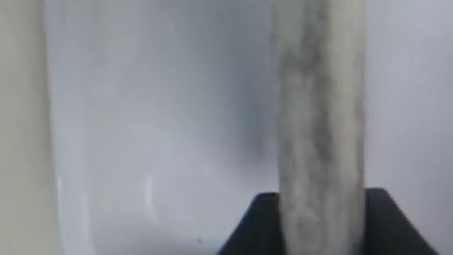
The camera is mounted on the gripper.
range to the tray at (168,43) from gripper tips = 5.0 cm.
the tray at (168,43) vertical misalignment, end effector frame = 3.6 cm up.
